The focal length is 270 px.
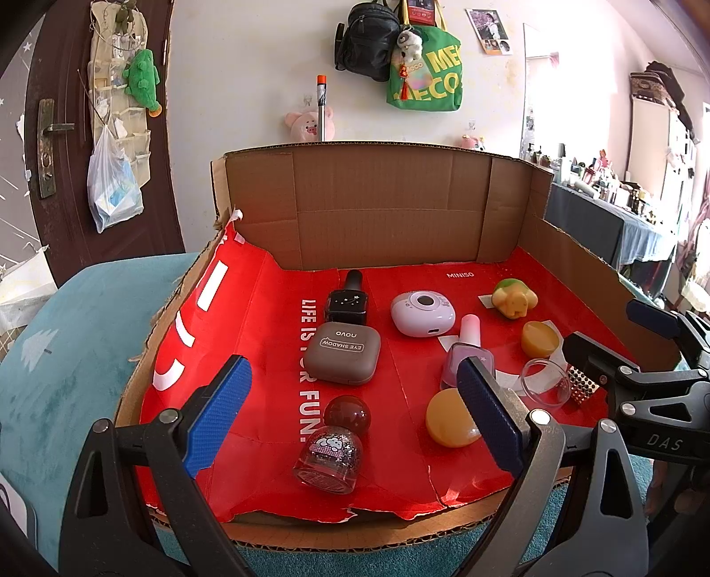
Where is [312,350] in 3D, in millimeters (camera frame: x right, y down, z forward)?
(-27, 45, 177)

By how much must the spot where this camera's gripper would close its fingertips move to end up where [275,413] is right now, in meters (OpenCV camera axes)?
(-0.047, 0.047, 0.022)

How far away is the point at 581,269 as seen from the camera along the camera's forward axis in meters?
0.21

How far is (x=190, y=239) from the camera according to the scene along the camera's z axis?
1198mm

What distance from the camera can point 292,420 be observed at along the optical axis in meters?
0.15

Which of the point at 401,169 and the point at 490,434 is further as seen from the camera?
the point at 401,169

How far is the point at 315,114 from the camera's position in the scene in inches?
36.09

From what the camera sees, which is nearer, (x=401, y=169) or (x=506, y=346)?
(x=506, y=346)

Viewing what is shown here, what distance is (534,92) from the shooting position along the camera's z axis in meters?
0.96

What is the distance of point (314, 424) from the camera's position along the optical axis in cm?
14.8

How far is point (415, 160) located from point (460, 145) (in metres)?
1.10

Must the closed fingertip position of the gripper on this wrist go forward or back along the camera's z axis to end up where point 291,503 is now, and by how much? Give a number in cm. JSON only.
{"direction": "back", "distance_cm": 2.9}

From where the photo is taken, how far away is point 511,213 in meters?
0.29

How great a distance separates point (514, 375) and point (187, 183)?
1355mm

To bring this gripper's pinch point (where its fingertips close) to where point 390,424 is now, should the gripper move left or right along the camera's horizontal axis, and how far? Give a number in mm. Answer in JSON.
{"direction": "right", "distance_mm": 23}

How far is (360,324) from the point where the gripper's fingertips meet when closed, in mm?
84

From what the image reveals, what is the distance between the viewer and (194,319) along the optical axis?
0.17 m

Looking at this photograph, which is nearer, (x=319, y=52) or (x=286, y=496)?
(x=286, y=496)

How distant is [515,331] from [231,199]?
0.30 m

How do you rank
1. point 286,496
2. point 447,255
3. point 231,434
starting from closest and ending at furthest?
point 286,496, point 231,434, point 447,255

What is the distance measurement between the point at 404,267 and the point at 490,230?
0.382 feet

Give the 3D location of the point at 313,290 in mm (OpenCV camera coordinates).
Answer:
(-38, 8, 270)

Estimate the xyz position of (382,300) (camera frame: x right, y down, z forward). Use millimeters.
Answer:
(28, 16, 256)

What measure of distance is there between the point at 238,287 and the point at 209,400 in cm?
15.6

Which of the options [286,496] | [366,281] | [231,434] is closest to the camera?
[286,496]

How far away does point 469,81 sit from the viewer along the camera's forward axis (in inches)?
36.82

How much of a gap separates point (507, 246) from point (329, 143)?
0.25 m
